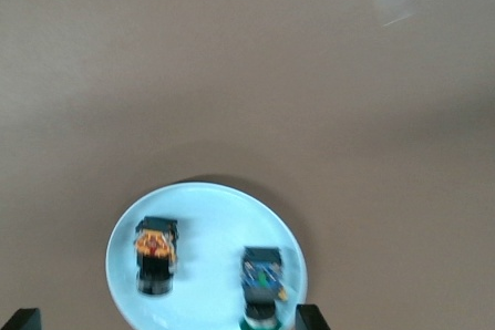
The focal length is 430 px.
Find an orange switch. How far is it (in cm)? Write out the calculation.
Pixel: (156, 257)
Opposite edges: (155, 217), (155, 295)
Span in pixels = 295 - 217 = 78 px
Real span ~ 7.2 cm
Distance = focal length * real span / span in pixels = 430 * 7.2 / 78 = 39.7 cm
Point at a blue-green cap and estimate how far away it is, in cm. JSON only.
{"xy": [263, 286], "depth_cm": 38.3}
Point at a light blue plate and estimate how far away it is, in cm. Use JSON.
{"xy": [206, 264], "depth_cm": 41.7}
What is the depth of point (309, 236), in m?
0.40
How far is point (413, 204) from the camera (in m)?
0.37
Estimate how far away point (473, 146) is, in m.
0.35
